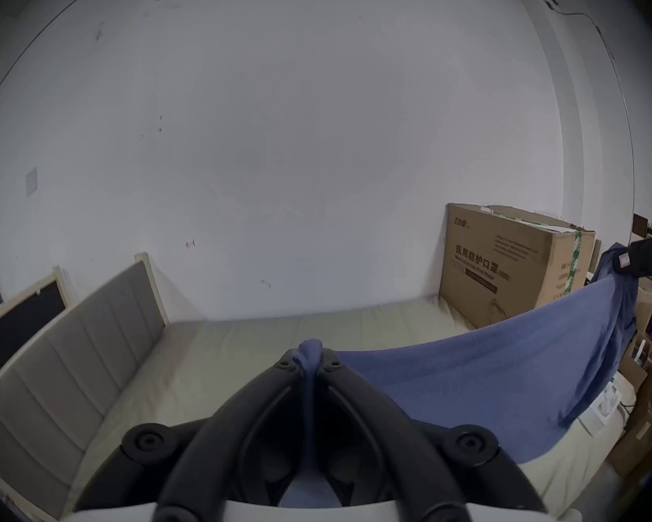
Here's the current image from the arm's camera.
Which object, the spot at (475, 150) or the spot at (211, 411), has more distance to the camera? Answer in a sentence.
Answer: The spot at (475, 150) lies farther out.
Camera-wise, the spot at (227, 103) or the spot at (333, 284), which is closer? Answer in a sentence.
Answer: That's the spot at (227, 103).
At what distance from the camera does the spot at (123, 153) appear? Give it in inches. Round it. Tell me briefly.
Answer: Roughly 27 inches from the viewpoint.
